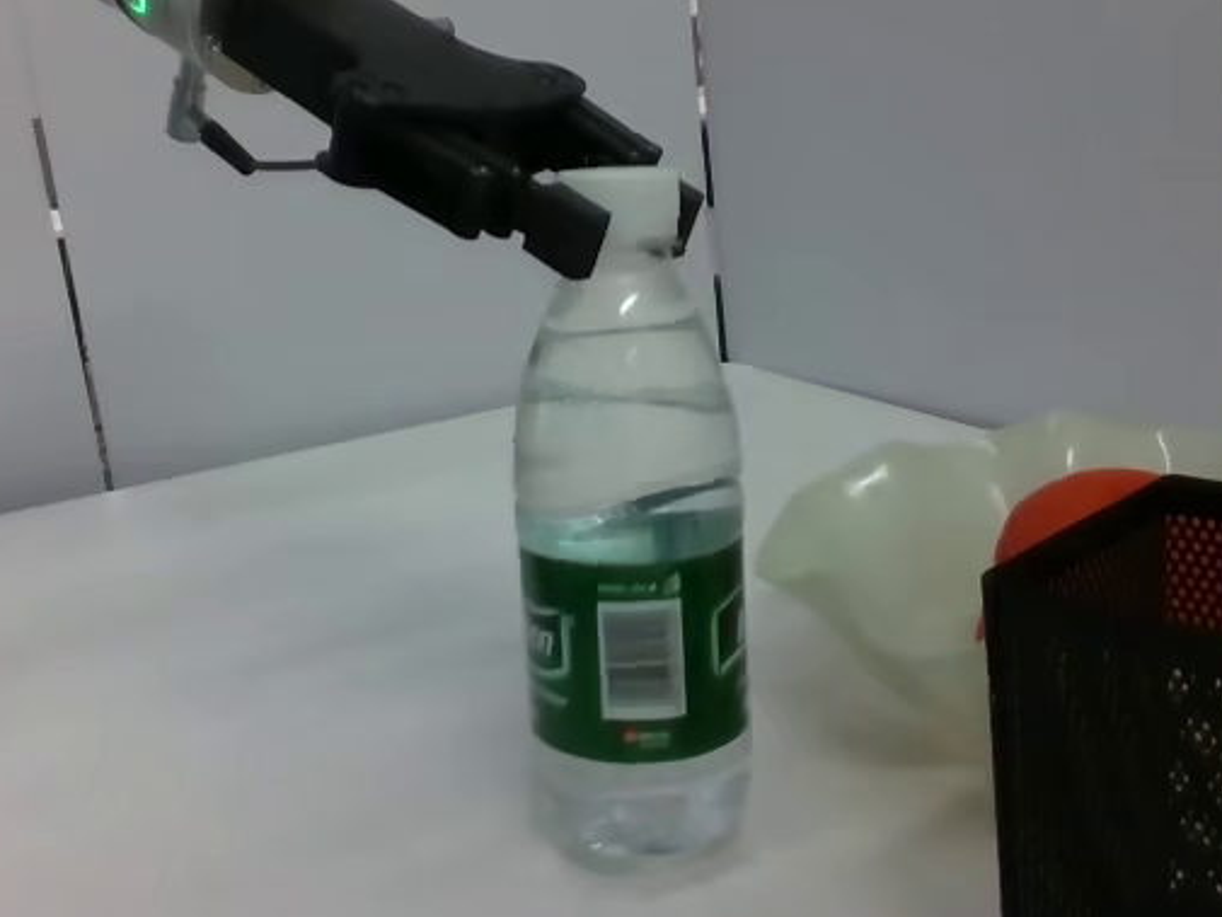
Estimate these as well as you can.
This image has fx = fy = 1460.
**Question:** The bottle: how wide, in mm? Roughly is fine.
**Answer:** 58 mm

**Question:** Camera-to-bottle range, in mm? Roughly is fine.
**Answer:** 373 mm

**Question:** Length of the bottle (longest side), in mm? Roughly is fine.
**Answer:** 185 mm

